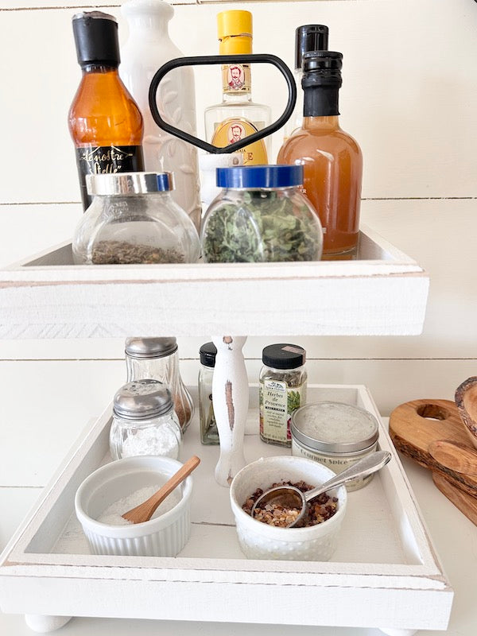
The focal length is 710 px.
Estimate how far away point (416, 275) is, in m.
0.447
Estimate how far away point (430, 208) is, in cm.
76.6
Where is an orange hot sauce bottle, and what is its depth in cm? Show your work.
Location: (327, 154)
Edge pixels: (313, 51), (342, 256)
Size in pixels = √((342 − 313)² + (256 − 51)²) = 207 px
Physical size ≈ 16.5 cm
Distance from the camera = focal length × physical size / size in pixels = 710 × 16.5 / 207 = 56.6 cm
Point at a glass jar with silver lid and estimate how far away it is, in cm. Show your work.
Location: (134, 222)
Edge pixels: (82, 217), (196, 231)
Size in pixels = √((196 − 82)² + (231 − 217)²) = 115 px
Physical size ≈ 8.2 cm
Distance from the camera = focal length × physical size / size in pixels = 710 × 8.2 / 115 = 50.6 cm
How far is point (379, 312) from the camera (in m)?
0.454
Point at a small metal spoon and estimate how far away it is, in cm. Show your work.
Location: (306, 497)
Edge pixels: (250, 514), (390, 457)
Size in pixels = √((390 − 250)² + (514 − 457)²) = 151 px
Physical size ≈ 12.4 cm
Distance from the camera = focal length × physical size / size in pixels = 710 × 12.4 / 151 = 58.3 cm
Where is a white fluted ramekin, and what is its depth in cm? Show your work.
Location: (122, 486)
Edge pixels: (76, 494), (190, 524)
Size in pixels = √((190 − 76)² + (524 − 494)²) = 118 px
Physical size ≈ 9.3 cm
Distance from the camera = focal length × physical size / size in pixels = 710 × 9.3 / 118 = 56.0 cm
